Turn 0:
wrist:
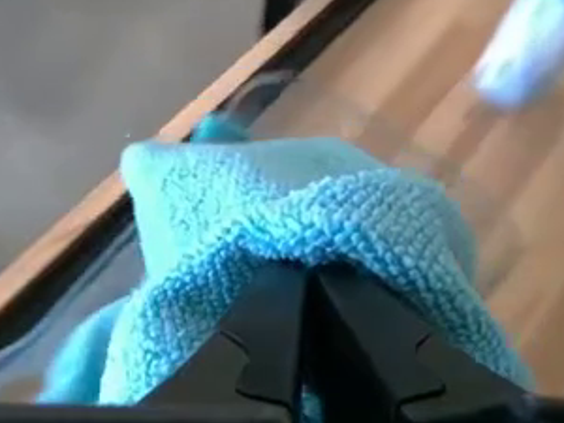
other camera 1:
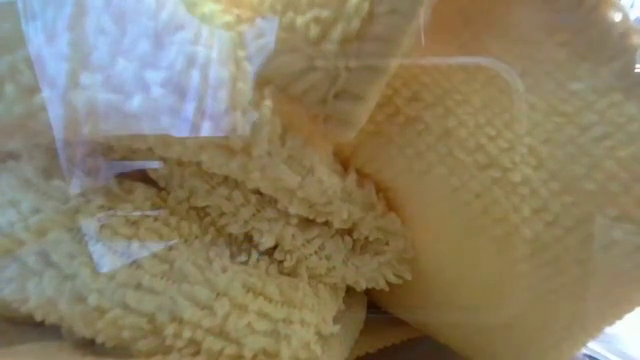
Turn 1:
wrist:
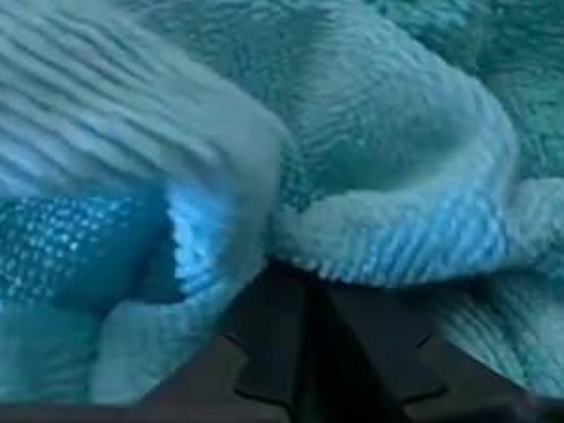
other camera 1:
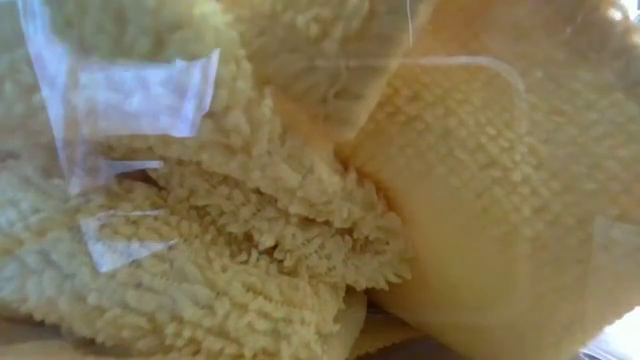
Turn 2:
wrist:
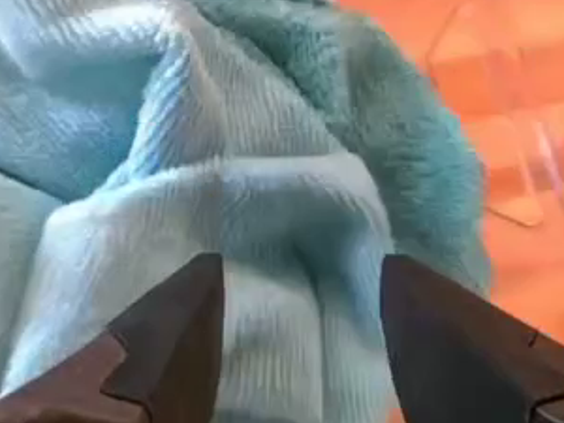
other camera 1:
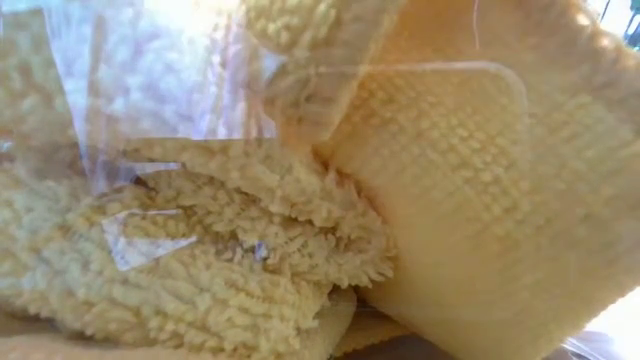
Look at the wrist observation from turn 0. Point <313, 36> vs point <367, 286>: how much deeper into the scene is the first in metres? 0.392 meters
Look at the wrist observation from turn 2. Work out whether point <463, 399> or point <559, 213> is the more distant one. point <559, 213>
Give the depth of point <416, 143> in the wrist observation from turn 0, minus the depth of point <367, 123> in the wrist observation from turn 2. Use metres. 0.275 meters
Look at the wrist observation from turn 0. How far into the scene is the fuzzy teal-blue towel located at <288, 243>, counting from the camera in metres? 0.099 meters
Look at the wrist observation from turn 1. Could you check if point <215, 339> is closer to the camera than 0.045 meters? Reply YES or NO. NO
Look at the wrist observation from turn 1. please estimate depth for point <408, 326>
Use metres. 0.078 meters
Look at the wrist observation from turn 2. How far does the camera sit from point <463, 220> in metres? 0.183 meters
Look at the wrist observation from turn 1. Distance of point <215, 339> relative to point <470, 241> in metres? 0.039 meters
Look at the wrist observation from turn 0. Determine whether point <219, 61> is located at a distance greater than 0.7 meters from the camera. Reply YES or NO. YES
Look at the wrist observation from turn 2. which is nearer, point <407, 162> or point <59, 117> point <59, 117>
